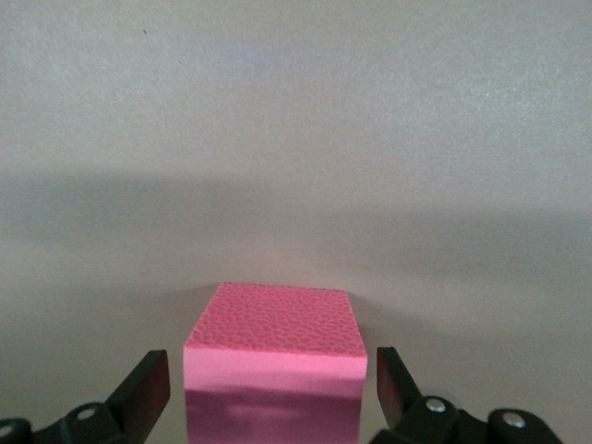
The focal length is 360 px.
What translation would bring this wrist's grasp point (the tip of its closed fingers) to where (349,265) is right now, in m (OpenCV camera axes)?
(0.035, -0.040, 0.007)

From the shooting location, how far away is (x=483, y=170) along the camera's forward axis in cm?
16.1

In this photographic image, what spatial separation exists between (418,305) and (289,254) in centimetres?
6.8

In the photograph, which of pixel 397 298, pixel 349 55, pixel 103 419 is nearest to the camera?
pixel 103 419

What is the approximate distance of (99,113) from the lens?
159 millimetres

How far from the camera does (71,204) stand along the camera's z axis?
0.548 ft

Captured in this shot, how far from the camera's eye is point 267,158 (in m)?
0.161

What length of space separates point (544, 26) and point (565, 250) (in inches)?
3.93

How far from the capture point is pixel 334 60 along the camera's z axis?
0.153m

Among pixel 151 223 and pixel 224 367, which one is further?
pixel 151 223

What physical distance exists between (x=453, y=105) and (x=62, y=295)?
0.205m

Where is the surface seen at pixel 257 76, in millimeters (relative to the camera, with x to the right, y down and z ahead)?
(-18, -64, 154)

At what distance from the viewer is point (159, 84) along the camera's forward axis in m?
0.156

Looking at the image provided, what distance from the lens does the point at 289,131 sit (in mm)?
159

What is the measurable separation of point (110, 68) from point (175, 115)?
0.034 m

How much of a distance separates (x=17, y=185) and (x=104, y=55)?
0.073m

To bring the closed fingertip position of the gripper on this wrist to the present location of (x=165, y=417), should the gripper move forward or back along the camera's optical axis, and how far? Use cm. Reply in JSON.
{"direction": "forward", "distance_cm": 2.4}

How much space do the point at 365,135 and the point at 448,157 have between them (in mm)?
39

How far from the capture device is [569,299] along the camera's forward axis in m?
0.172

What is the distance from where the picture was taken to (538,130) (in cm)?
15.7

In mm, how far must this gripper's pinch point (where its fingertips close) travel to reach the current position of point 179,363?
54

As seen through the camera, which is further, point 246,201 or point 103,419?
point 246,201

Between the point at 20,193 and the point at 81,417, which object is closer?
the point at 81,417

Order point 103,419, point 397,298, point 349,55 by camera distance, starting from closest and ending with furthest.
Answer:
point 103,419 < point 349,55 < point 397,298

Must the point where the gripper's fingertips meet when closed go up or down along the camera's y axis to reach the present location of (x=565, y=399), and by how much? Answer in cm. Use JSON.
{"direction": "down", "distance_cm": 3.0}

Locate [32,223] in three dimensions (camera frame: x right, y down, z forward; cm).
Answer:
(-12.7, 0.0, 16.9)

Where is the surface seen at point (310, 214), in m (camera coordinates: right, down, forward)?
(0.006, -0.004, 0.166)
